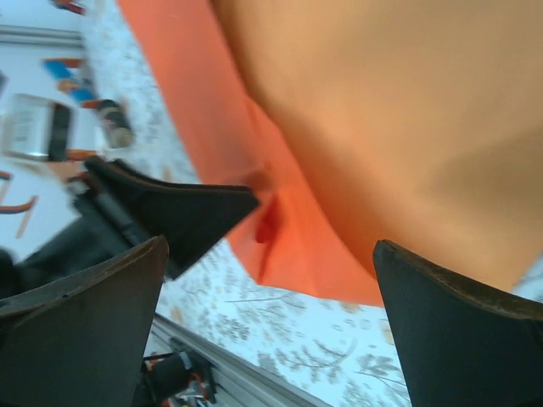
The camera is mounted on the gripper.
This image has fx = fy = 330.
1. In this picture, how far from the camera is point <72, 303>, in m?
About 0.080m.
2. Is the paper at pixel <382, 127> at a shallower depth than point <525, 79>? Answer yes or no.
No.
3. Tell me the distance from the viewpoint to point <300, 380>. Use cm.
About 31.4cm.
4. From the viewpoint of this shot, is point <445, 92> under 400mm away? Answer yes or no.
Yes.
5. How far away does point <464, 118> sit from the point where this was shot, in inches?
About 6.0in.
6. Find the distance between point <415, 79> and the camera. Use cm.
About 16.7cm.
